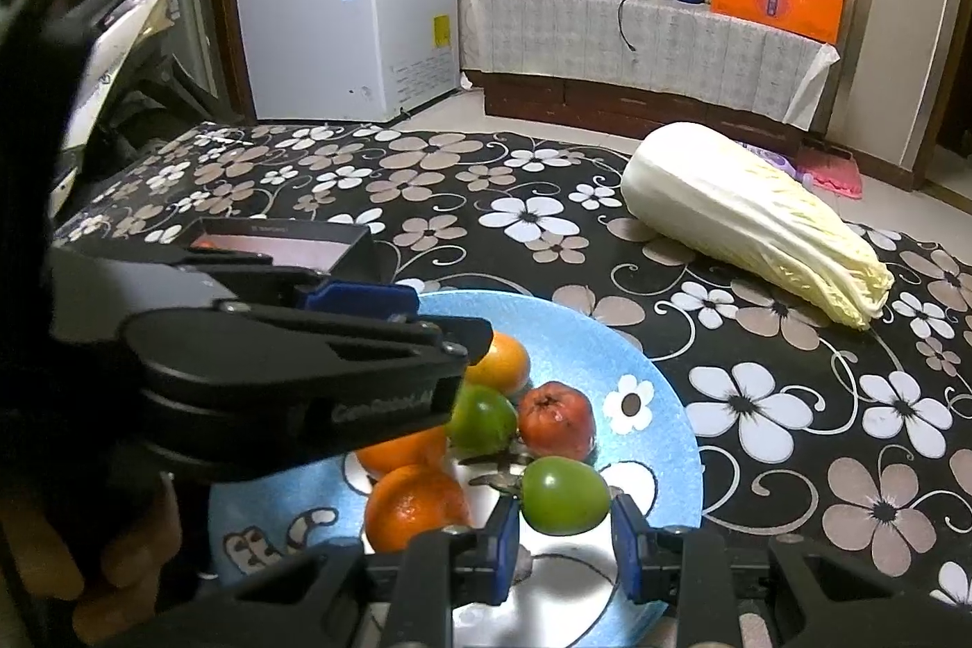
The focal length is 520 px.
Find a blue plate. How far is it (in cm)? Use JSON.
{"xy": [571, 602], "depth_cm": 18.7}
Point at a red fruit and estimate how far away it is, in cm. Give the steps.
Pixel: (555, 414)
Opposite edges: (519, 415), (594, 423)
Span in pixels = √((594 − 519)² + (423 − 415)²) = 75 px
Real span ≈ 3.1 cm
Distance = focal length × real span ÷ span in pixels = 520 × 3.1 ÷ 75 = 21.5 cm
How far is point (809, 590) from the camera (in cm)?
6.8
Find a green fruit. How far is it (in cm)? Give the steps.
Pixel: (566, 499)
Opposite edges: (562, 457), (568, 534)
Span in pixels = √((568 − 562)² + (534 − 457)²) = 77 px
Real span ≈ 2.2 cm
Distance = focal length × real span ÷ span in pixels = 520 × 2.2 ÷ 77 = 14.9 cm
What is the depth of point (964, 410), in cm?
26.7
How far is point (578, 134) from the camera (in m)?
1.671
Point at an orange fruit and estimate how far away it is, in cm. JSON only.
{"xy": [412, 501], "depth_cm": 17.4}
